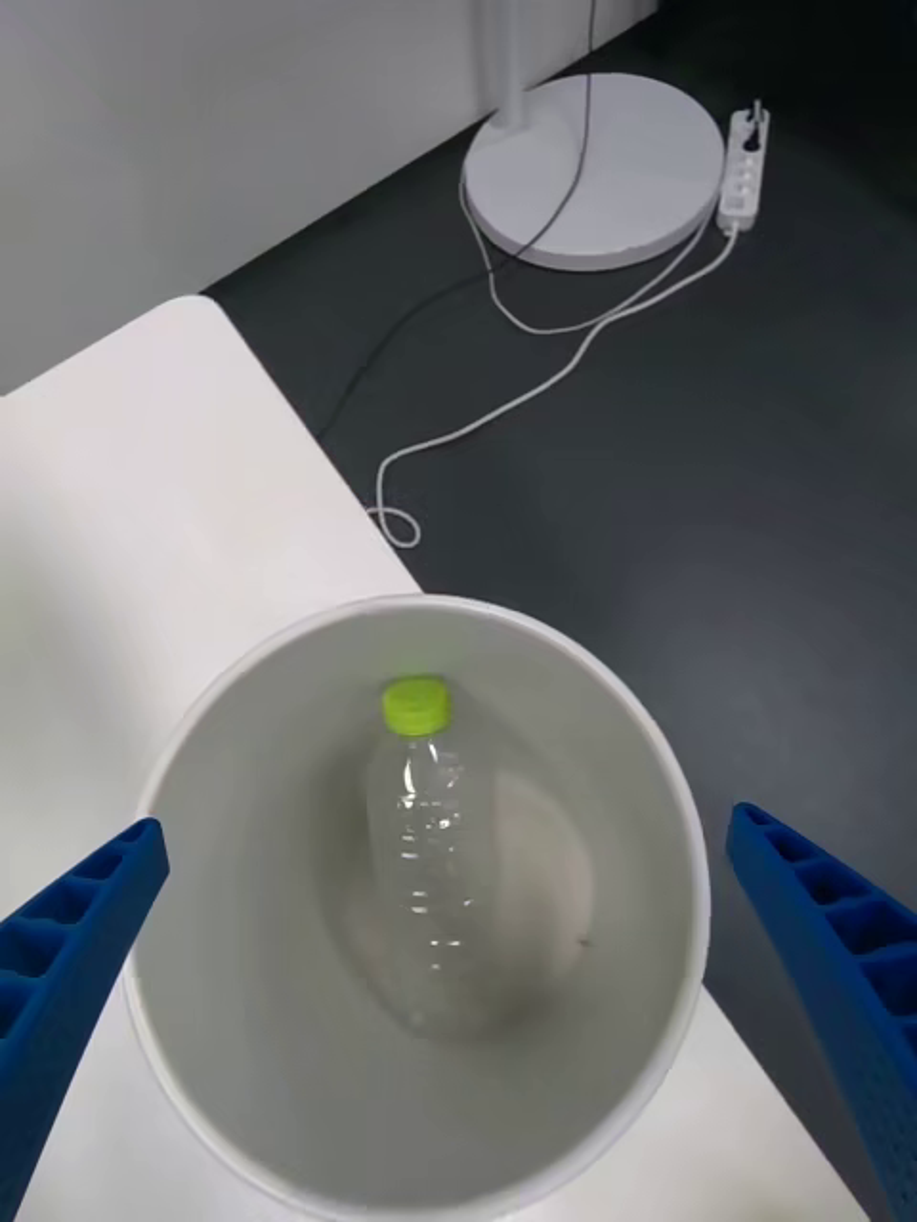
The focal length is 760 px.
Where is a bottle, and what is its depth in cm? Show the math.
Pixel: (428, 795)
Edges: (374, 860), (494, 854)
Span in the image = √((494 − 374)² + (860 − 854)²) = 120 px
True span ≈ 5.8 cm
Distance from the camera = focal length × true span ÷ span in the image = 760 × 5.8 ÷ 120 = 36.7 cm
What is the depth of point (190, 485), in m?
0.617
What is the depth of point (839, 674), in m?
1.226
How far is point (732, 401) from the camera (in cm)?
144.2
